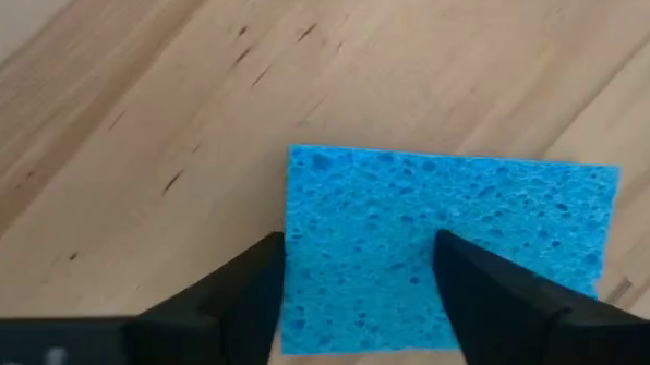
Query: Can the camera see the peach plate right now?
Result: no
Query: What depth does the camera see the spot at (616, 47) at?
Result: 4.8 inches
Query: Going by depth from the camera, is the sponge at (371, 251) the nearer one relative to the spot at (230, 360)? (Use N/A if it's out of view.)
Result: no
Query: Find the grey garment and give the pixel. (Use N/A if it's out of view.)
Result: N/A
